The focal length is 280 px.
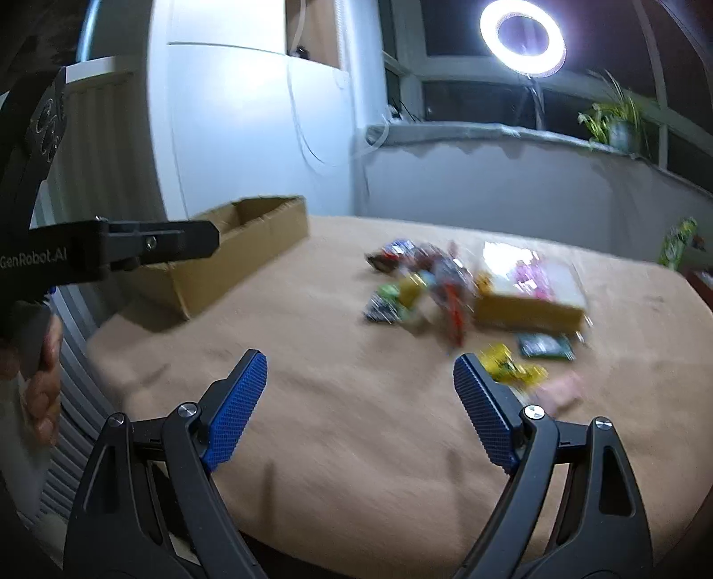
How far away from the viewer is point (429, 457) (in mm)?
119

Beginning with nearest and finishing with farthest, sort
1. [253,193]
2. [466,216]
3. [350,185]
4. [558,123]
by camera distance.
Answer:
[253,193] → [466,216] → [350,185] → [558,123]

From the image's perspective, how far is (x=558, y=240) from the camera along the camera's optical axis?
2.182ft

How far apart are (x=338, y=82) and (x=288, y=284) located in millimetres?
714

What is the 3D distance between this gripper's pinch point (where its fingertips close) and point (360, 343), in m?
0.077

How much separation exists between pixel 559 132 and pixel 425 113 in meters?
0.782

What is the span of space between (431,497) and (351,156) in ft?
2.926

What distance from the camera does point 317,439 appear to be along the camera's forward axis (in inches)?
5.33

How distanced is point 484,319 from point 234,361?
20.4 cm

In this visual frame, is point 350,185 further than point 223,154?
Yes

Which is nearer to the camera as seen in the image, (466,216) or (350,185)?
(466,216)

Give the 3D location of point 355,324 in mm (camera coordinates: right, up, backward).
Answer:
(-1, -35, -227)

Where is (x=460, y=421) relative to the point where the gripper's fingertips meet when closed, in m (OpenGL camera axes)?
(0.059, -0.044, -0.007)

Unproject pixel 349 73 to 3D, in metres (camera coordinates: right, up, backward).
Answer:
(-0.025, 0.680, -0.707)

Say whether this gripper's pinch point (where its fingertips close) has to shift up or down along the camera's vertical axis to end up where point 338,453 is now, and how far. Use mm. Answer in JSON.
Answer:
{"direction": "down", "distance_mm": 55}

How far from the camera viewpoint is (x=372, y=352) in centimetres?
19.7

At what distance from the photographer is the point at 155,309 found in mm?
265

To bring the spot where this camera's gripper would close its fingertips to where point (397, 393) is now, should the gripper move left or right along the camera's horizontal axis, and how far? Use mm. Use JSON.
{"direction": "right", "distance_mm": 24}

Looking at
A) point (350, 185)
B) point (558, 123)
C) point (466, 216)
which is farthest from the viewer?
point (558, 123)

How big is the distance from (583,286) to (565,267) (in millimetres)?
75

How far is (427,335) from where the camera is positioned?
0.207 meters

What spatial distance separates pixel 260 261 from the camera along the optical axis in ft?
1.098

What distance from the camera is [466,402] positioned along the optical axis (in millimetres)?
95

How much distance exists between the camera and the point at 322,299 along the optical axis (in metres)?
0.266

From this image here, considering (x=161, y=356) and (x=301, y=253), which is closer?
(x=161, y=356)

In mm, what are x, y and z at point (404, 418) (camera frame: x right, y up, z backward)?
(28, -79, -143)

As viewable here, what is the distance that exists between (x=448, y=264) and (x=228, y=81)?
50.5cm
